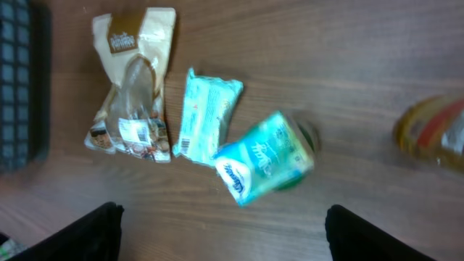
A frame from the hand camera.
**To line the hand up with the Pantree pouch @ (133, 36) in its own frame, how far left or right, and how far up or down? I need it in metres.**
0.138 metres to the left / 0.053 metres up.

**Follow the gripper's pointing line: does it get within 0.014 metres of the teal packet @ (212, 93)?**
No.

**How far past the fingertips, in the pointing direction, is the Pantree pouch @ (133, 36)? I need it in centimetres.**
Around 28.1 centimetres.

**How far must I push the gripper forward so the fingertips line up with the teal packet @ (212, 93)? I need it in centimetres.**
Around 21.4 centimetres.

